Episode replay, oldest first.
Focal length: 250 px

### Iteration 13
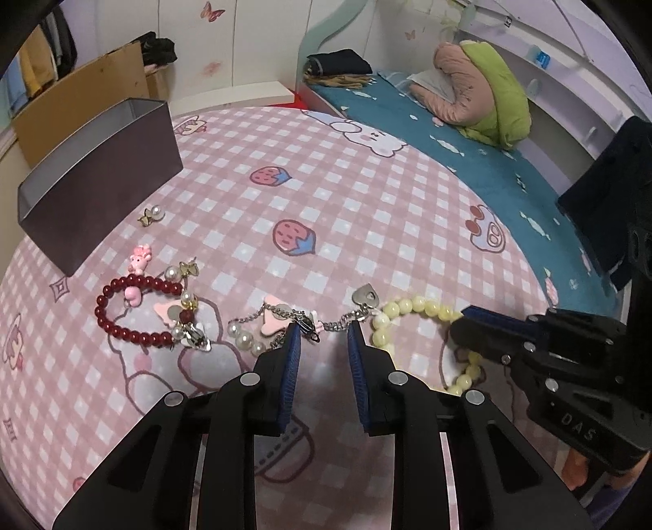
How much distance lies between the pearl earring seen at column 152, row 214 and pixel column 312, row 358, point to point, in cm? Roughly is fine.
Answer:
15
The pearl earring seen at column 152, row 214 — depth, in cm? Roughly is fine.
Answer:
15

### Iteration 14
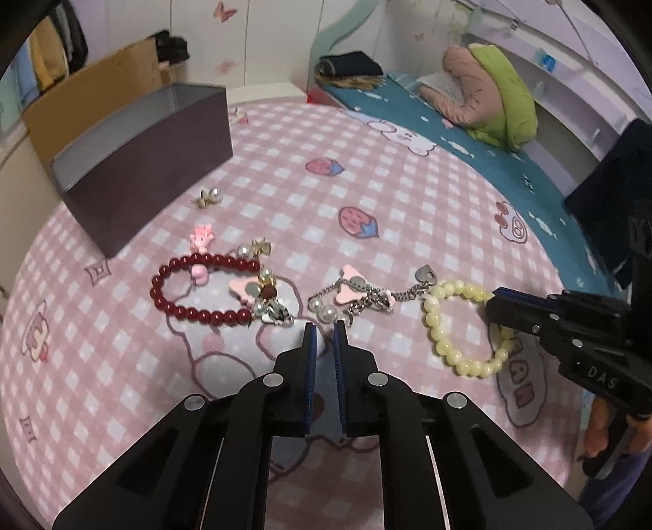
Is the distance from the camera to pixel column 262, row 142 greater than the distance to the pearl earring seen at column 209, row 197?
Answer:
yes

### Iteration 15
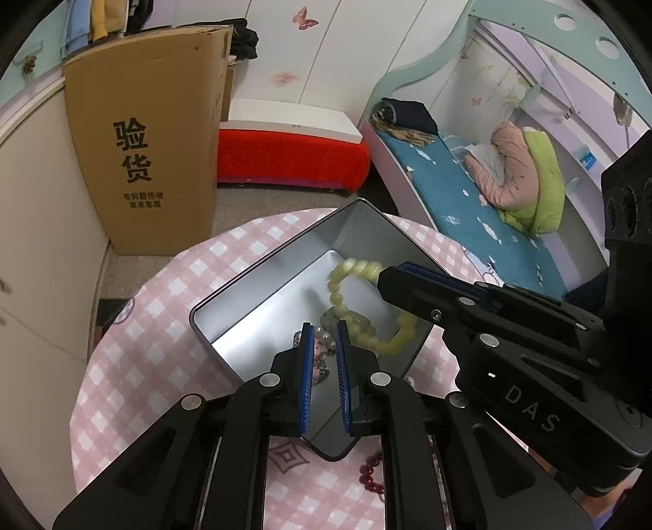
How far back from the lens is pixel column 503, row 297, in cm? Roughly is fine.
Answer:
10
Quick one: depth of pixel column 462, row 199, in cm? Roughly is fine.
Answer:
103
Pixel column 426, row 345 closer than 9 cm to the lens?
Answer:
no
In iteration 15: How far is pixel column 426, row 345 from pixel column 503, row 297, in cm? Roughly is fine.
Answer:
12
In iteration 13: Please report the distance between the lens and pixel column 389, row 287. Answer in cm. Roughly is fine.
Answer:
15

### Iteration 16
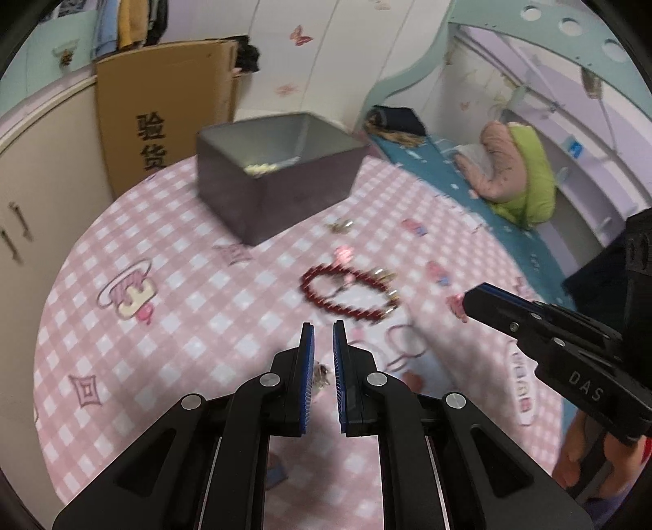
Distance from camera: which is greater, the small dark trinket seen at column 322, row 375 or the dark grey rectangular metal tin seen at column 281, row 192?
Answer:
dark grey rectangular metal tin
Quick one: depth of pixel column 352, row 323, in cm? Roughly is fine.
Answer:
18
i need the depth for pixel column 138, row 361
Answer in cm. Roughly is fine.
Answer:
12

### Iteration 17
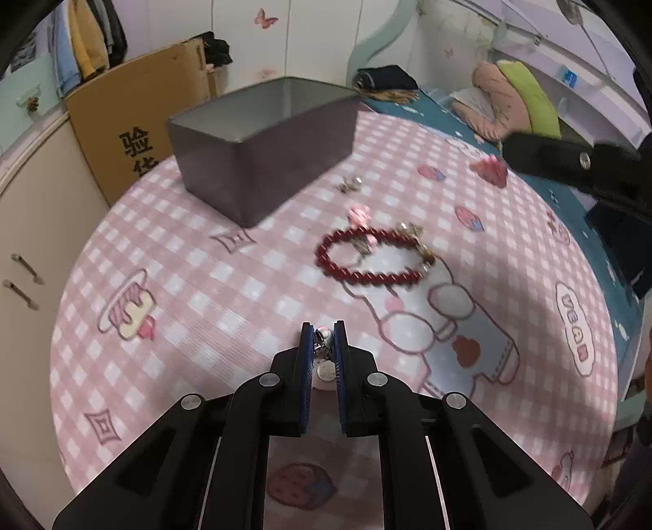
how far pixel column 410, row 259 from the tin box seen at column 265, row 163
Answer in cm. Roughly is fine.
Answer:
11
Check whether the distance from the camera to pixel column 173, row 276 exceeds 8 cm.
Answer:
yes
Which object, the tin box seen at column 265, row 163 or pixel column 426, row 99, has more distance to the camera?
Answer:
pixel column 426, row 99

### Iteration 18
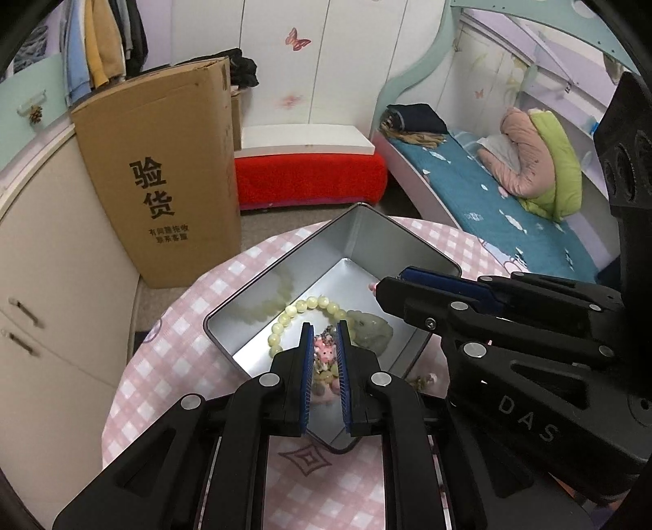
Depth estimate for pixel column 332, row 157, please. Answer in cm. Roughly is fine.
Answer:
108
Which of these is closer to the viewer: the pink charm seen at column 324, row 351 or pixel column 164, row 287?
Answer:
pink charm seen at column 324, row 351
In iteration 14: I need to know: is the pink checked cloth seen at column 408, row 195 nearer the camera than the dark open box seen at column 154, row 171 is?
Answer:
no
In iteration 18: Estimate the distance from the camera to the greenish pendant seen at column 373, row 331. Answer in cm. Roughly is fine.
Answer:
19
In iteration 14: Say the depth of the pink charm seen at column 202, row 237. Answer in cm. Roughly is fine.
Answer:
15
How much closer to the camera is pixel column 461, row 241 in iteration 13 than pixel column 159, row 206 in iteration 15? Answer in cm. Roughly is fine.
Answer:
52
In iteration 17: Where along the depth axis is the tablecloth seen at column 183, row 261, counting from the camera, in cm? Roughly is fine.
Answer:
15
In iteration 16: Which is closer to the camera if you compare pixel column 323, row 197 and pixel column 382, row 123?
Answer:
pixel column 323, row 197
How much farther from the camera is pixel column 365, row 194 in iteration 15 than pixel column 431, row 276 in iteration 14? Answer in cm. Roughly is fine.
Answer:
128
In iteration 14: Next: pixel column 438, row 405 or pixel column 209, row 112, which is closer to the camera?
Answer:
pixel column 438, row 405
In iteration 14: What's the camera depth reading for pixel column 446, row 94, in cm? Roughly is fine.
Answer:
102
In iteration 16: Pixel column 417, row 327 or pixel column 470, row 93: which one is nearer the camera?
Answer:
pixel column 417, row 327
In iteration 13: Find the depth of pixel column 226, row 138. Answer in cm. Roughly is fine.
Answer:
22
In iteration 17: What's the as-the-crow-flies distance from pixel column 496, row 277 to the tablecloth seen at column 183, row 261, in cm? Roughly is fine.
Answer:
23
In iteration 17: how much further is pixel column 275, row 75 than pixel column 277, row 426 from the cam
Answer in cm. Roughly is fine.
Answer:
103
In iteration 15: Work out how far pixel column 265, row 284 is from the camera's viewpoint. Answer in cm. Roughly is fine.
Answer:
16
